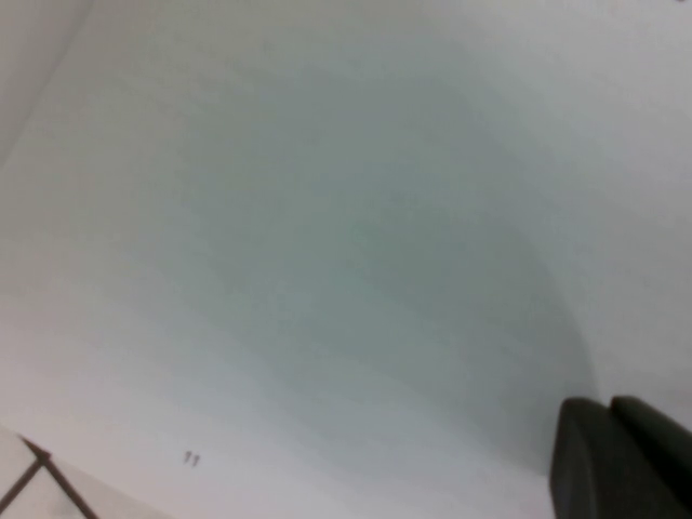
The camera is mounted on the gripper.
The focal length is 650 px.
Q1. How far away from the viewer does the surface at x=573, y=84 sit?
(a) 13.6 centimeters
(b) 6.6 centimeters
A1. a

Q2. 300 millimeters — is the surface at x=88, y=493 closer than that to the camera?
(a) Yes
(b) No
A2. a

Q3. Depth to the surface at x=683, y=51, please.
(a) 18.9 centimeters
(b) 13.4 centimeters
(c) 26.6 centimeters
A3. b

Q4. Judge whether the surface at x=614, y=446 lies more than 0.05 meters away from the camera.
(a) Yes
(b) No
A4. a

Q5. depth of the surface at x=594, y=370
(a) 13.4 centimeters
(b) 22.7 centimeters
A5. a

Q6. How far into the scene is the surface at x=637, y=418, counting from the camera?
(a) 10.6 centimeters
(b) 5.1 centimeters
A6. a

